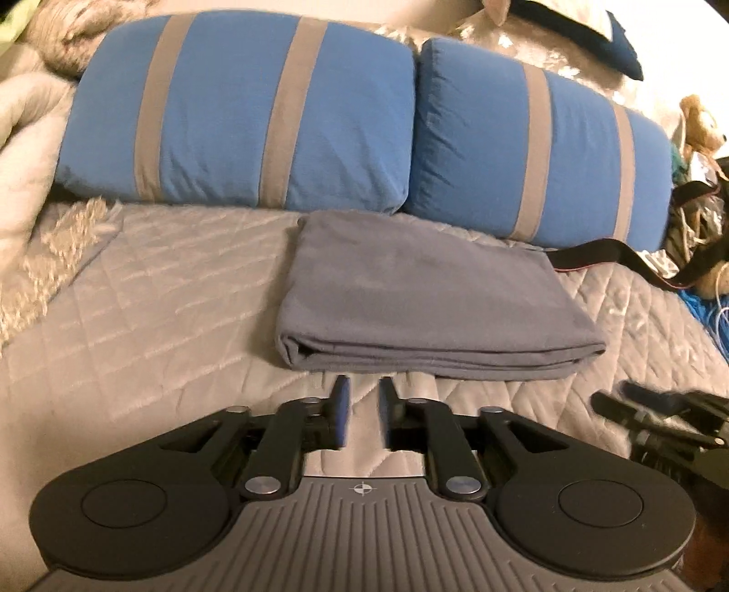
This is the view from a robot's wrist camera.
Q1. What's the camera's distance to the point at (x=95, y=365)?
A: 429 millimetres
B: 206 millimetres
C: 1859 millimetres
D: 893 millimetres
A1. B

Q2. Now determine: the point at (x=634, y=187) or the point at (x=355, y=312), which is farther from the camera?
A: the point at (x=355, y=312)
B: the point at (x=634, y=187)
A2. B

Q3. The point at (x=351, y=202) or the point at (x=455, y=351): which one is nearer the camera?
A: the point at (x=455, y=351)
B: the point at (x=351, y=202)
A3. A

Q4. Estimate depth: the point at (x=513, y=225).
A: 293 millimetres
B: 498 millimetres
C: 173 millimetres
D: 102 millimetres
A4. B

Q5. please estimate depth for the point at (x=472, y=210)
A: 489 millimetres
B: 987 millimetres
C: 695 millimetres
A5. A

